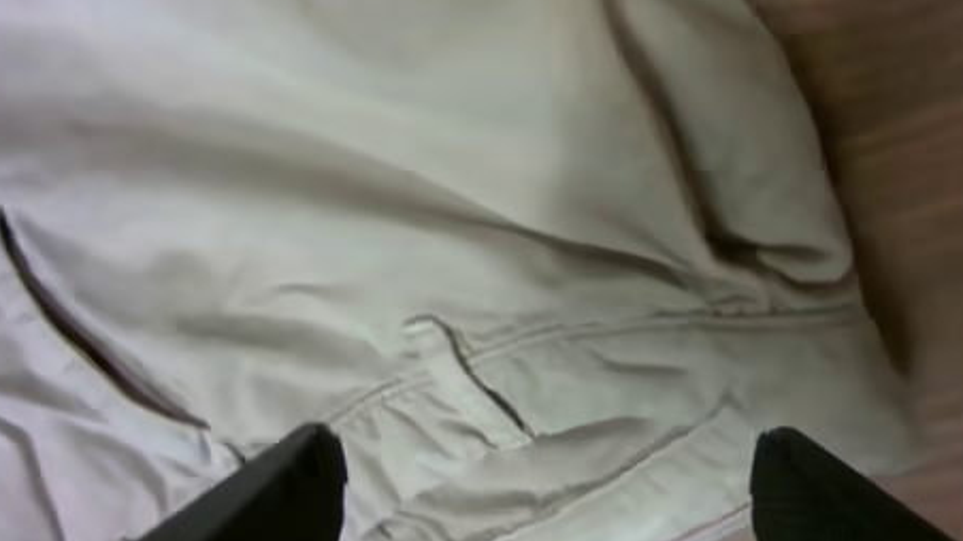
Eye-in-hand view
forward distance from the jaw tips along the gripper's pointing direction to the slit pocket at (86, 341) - 13.2 centimetres
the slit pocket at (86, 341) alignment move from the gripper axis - left by 16.7 centimetres / down by 7.5 centimetres
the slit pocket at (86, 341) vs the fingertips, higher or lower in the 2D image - higher
